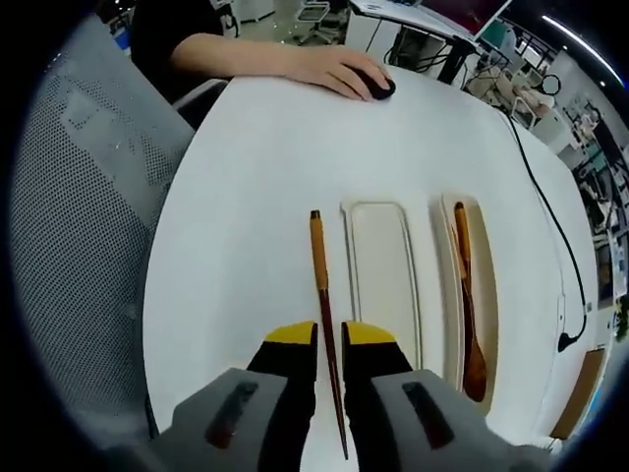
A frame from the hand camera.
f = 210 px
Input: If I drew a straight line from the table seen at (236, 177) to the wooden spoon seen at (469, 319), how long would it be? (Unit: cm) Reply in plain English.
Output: From the table seen at (236, 177) to the wooden spoon seen at (469, 319) it is 24.9 cm.
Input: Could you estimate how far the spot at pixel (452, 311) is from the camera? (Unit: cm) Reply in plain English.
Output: The distance between the camera and the spot at pixel (452, 311) comes out to 14.6 cm.
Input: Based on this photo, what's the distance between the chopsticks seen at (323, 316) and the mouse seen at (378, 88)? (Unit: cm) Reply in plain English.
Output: The vector from the chopsticks seen at (323, 316) to the mouse seen at (378, 88) has a length of 27.6 cm.
